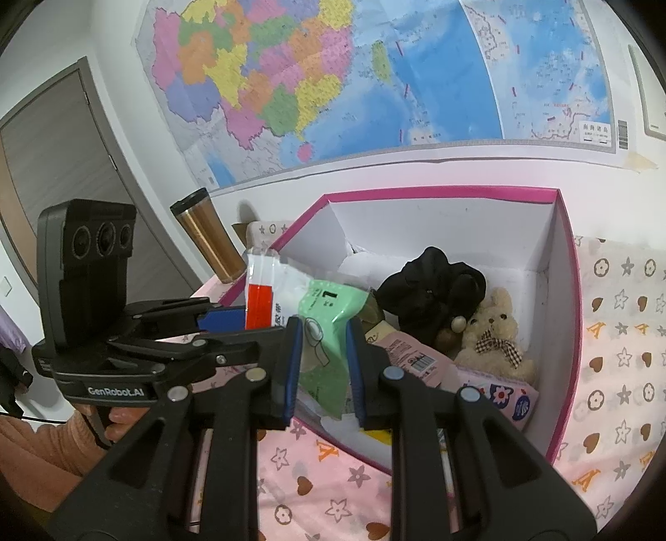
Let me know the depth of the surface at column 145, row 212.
Approximately 115.8 centimeters.
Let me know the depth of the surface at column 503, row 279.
Approximately 23.3 centimeters.
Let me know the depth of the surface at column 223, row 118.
Approximately 42.1 centimeters.
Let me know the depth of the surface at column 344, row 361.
Approximately 11.6 centimeters.
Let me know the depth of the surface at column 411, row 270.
Approximately 25.0 centimeters.
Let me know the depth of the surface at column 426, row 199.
Approximately 25.5 centimeters.
